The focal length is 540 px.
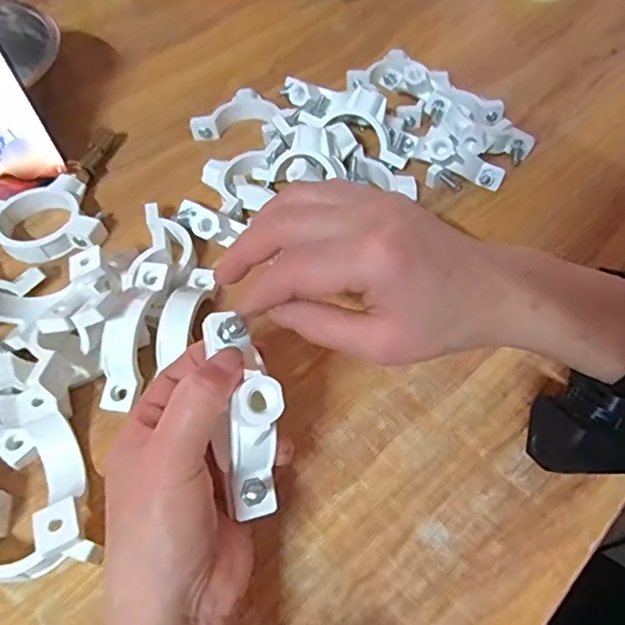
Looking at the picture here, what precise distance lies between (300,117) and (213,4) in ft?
0.804

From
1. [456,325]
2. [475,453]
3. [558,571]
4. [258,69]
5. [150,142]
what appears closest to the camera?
[456,325]

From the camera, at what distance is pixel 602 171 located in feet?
1.321

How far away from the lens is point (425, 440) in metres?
0.303

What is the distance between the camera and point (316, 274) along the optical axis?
0.216 meters

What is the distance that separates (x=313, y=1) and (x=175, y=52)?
0.505 ft

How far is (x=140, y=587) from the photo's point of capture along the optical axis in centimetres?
20.0

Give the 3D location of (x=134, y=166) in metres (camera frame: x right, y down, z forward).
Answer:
(-0.140, -0.117, 0.434)

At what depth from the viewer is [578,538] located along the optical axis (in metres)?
0.273

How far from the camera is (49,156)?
0.412m

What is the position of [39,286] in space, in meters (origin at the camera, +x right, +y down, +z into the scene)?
(-0.181, -0.019, 0.374)

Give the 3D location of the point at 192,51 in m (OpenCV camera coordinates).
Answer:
(-0.114, -0.251, 0.512)

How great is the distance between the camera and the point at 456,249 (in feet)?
0.731

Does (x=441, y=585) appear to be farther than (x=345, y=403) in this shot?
No

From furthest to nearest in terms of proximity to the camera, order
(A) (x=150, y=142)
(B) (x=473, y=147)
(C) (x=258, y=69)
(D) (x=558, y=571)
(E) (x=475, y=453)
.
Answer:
(C) (x=258, y=69) > (A) (x=150, y=142) > (B) (x=473, y=147) > (E) (x=475, y=453) > (D) (x=558, y=571)

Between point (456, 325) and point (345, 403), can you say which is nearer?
point (456, 325)

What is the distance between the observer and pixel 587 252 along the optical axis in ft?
1.237

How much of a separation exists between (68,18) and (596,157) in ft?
1.788

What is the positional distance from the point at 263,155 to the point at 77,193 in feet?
0.454

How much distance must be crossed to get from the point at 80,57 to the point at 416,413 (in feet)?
1.517

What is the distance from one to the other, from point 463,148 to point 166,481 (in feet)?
1.002

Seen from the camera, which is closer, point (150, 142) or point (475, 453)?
point (475, 453)

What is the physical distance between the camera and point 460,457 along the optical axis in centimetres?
29.6
